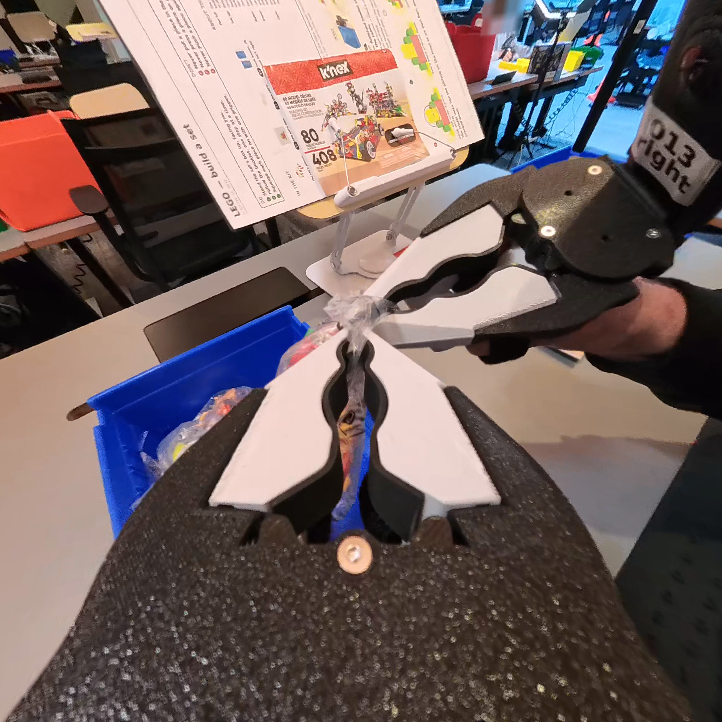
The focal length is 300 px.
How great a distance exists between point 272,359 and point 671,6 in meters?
6.678

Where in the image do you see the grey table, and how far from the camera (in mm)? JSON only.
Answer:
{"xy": [58, 449], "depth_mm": 356}

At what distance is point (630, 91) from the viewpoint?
4370 mm

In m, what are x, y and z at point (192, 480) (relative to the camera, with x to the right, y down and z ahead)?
(-0.037, 0.027, 0.068)

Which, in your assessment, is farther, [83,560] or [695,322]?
[83,560]

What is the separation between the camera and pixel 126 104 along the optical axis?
1.398m

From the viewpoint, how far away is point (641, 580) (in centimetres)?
26.4

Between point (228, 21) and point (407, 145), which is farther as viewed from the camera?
point (407, 145)

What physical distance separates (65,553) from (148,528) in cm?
37.0

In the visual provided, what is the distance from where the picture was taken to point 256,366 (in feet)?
1.226

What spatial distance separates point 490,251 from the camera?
0.504 feet

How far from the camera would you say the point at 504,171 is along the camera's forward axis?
824 millimetres

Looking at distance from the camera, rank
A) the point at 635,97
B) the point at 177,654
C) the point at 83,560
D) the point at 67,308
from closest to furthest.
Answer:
1. the point at 177,654
2. the point at 83,560
3. the point at 67,308
4. the point at 635,97

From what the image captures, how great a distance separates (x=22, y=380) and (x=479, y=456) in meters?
0.602

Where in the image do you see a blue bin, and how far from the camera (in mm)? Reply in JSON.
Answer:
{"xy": [187, 390], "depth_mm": 335}

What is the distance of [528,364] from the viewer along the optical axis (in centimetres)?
42.5

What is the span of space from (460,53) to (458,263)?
2876mm

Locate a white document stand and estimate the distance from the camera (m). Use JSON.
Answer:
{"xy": [367, 258], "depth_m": 0.569}

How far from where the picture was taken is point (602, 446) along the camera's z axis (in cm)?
35.2

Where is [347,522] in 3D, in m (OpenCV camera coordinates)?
(-0.013, 0.154, 0.289)
